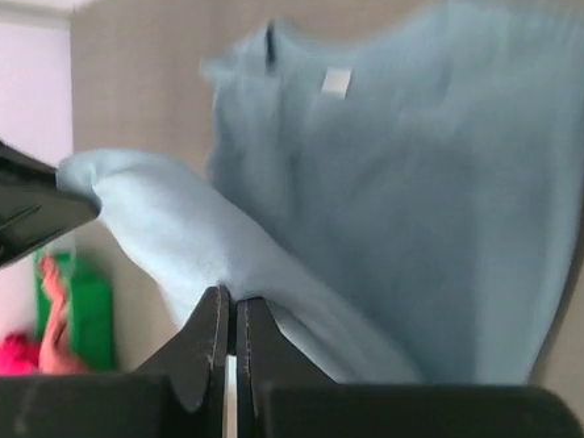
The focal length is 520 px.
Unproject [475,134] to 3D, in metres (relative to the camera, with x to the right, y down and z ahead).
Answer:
(0.084, -0.039, 0.247)

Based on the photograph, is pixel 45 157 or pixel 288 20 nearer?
pixel 288 20

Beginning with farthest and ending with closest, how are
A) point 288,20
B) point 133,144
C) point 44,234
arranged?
point 133,144, point 288,20, point 44,234

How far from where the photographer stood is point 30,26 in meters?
0.79

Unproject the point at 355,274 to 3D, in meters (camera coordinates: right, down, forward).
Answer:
(0.038, 0.033, 0.312)

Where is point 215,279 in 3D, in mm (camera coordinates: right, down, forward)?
(-22, 17, 147)

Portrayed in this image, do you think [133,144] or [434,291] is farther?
[133,144]

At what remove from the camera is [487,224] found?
0.805 feet

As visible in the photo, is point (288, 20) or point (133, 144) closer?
point (288, 20)

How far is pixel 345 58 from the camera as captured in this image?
1.023ft

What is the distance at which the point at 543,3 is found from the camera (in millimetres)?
221

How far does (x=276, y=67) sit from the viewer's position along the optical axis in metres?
0.37

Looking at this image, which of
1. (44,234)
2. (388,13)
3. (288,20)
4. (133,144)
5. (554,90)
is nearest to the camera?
(554,90)

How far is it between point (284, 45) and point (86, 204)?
0.17 meters

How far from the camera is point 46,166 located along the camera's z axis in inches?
12.98

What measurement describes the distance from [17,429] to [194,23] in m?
0.47

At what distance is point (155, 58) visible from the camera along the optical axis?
525 mm

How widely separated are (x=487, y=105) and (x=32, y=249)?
0.28 meters

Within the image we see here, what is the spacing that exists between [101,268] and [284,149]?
1.549 feet

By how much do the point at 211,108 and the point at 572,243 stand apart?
0.31 meters

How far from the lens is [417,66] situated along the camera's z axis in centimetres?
27.1

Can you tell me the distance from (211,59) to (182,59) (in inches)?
2.36

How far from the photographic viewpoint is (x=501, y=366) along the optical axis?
0.24 m
